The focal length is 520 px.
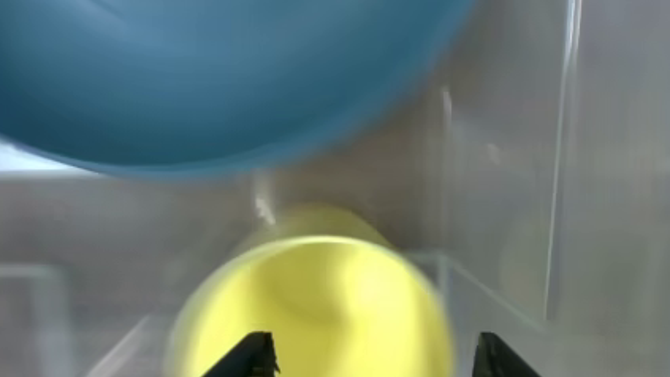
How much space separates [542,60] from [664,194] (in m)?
0.087

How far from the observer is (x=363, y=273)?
0.210 metres

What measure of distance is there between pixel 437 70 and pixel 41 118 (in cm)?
14.3

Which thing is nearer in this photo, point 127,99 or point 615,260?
point 127,99

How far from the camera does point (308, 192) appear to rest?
0.219 m

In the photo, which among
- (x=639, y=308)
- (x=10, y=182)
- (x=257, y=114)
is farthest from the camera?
(x=639, y=308)

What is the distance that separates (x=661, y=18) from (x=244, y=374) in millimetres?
228

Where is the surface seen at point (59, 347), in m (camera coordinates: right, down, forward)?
(-0.117, 0.068, 0.230)

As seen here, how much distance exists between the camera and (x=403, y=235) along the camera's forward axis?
0.225 m

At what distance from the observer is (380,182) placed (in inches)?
8.66

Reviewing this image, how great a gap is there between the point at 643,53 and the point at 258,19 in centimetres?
16.5

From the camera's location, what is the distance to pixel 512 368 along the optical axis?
2.97 inches

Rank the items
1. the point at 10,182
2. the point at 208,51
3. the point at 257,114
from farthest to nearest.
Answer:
1. the point at 10,182
2. the point at 208,51
3. the point at 257,114

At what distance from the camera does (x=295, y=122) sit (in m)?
0.150

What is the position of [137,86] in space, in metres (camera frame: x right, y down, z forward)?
(-0.067, -0.035, 0.181)

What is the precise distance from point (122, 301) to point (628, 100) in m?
0.236

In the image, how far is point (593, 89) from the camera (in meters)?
0.215

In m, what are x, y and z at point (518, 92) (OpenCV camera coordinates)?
(0.079, -0.041, 0.214)

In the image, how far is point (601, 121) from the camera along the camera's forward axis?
218 millimetres

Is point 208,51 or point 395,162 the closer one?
point 208,51

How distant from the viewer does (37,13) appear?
17.8 centimetres

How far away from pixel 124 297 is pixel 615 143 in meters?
0.225

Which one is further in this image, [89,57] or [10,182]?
[10,182]
